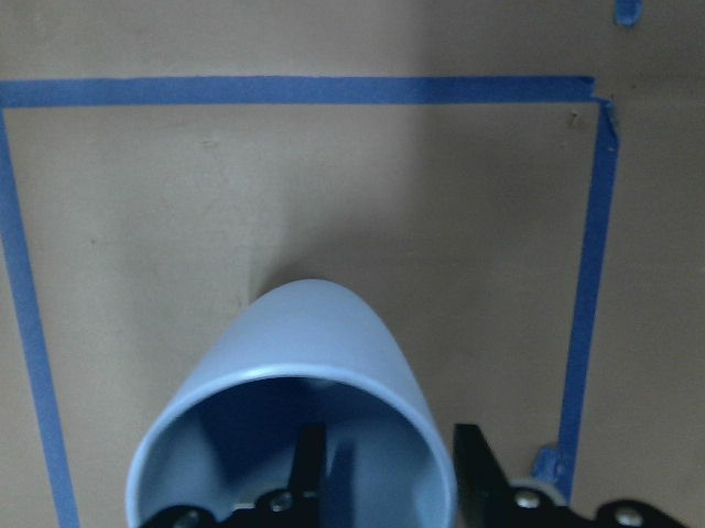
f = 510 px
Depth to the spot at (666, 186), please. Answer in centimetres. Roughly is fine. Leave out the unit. 21
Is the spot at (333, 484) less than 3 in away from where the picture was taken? No
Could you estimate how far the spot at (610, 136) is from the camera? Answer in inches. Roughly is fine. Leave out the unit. 8
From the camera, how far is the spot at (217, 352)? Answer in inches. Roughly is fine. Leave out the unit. 6
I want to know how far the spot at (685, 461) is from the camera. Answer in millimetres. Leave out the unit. 248
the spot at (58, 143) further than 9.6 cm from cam Yes
